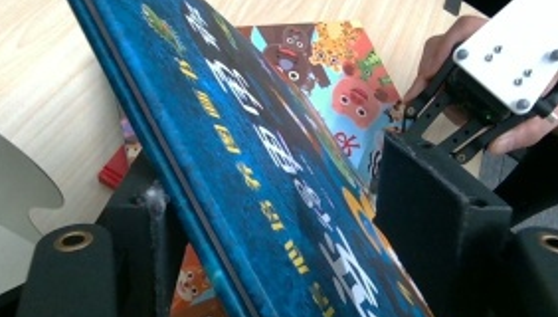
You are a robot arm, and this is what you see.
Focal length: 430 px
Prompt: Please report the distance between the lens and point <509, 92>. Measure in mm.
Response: about 261 millimetres

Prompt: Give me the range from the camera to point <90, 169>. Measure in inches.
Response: about 12 inches

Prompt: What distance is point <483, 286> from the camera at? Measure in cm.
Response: about 8 centimetres

